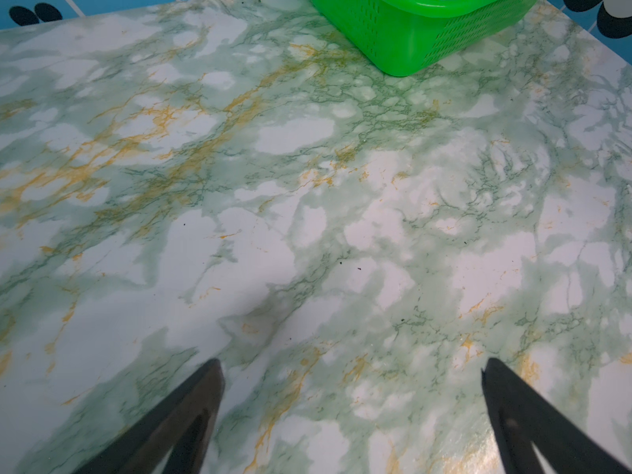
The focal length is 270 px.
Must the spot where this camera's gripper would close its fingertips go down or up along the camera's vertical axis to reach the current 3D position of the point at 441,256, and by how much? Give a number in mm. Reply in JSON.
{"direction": "up", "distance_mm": 30}

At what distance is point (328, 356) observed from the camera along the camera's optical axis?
0.197 metres

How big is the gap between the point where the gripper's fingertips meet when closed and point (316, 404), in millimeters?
108

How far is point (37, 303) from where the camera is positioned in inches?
8.20

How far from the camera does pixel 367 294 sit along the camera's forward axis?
21.5 centimetres

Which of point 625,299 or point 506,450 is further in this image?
point 625,299

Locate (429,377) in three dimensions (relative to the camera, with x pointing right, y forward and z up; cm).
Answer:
(8.6, 19.4, -9.8)

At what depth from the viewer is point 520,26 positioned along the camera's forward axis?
15.53 inches

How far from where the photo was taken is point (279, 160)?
0.263 m

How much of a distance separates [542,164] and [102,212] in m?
0.444

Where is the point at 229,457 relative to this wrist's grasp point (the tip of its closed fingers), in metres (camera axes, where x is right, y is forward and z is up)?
(-0.063, 0.078, -0.079)

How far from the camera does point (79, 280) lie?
0.706 ft

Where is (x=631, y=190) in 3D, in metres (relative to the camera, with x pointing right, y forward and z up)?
(0.375, 0.270, 0.051)

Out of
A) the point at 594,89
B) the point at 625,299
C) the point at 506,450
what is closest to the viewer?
the point at 506,450

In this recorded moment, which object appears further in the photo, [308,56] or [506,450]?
[308,56]

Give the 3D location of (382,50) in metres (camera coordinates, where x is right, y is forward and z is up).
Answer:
(0.079, 0.295, 0.205)

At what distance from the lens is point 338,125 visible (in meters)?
0.284

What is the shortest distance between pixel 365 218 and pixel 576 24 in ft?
2.060

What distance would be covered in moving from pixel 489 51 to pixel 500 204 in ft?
0.859

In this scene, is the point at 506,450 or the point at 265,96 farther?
the point at 265,96

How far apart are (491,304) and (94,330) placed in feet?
0.985

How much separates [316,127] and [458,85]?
206mm

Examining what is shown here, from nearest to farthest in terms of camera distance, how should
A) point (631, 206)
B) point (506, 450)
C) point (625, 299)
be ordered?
1. point (506, 450)
2. point (625, 299)
3. point (631, 206)

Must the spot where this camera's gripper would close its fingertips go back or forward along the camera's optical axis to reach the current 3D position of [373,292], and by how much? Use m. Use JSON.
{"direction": "forward", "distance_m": 0.119}

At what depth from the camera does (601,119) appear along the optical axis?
0.317m

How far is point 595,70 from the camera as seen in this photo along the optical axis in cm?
36.2

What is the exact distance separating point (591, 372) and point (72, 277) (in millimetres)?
405
